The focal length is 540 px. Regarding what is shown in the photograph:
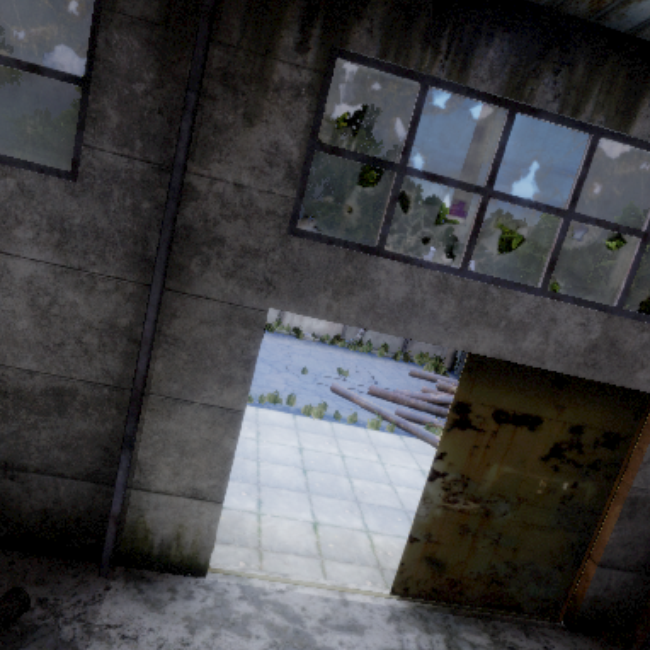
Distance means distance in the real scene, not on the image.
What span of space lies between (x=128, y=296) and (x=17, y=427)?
217 centimetres

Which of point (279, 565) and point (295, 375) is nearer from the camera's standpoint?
point (279, 565)

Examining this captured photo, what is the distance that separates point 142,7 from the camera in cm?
572

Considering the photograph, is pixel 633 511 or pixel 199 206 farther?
pixel 633 511

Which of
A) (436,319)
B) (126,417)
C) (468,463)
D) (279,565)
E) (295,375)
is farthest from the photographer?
(295,375)

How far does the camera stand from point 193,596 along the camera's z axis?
6.97m

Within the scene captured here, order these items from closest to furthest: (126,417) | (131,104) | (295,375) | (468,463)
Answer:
(131,104)
(126,417)
(468,463)
(295,375)

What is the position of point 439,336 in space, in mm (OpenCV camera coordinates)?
(1446, 150, 6973)

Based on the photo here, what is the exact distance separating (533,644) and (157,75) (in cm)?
896

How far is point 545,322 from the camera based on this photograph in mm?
7118

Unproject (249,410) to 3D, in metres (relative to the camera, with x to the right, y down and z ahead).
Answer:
(-1.97, 2.23, 13.89)

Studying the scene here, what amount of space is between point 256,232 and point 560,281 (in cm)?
2470

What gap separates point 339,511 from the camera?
10.2 m

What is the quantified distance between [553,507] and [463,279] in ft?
12.6

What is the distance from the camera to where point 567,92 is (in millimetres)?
6495

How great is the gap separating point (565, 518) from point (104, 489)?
21.5 feet

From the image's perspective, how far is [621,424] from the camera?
7.87 m

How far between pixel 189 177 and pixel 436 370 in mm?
18246

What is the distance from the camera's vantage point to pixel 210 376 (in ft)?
22.0

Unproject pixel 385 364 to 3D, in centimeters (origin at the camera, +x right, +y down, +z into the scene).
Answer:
(244, 167, 2244)

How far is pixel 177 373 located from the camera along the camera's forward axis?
21.8ft

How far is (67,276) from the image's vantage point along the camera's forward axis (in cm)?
622

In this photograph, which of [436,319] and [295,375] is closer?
[436,319]
